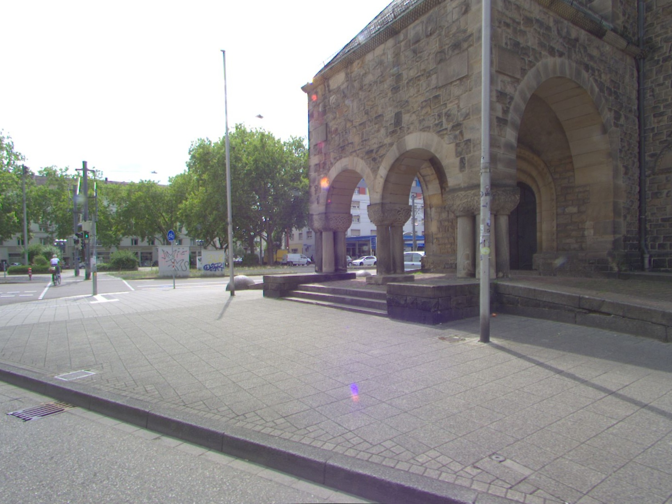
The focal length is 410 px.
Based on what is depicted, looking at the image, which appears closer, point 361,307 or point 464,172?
point 464,172

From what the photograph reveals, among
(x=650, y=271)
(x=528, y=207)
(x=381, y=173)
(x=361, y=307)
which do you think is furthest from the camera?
(x=528, y=207)

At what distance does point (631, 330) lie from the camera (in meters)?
6.00

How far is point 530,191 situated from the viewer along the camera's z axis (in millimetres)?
14263

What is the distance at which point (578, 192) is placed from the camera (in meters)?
11.9

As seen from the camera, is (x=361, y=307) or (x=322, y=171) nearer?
(x=361, y=307)

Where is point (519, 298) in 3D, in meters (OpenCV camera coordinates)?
(3.42, 0.84, 7.69)

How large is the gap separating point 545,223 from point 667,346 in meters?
7.85

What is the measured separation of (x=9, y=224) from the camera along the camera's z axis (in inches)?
2678

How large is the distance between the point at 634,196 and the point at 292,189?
4872 centimetres

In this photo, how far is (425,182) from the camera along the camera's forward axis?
16.6 meters

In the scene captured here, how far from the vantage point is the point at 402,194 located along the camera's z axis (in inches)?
442

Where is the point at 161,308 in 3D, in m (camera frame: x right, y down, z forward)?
(-4.71, 1.46, 11.10)

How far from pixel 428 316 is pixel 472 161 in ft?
11.0

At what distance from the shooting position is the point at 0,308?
538 inches

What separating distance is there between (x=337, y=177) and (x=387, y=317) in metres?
5.81

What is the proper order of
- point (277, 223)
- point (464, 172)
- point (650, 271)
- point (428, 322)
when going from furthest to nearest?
point (277, 223)
point (650, 271)
point (464, 172)
point (428, 322)

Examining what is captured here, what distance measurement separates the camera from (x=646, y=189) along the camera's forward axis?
11907 mm

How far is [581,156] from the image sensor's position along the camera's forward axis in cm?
1171

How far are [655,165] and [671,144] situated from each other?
0.62m

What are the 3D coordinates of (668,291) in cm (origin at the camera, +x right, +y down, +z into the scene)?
(718, 81, 892)

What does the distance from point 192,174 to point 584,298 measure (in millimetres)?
75927

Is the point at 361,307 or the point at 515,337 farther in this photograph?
the point at 361,307
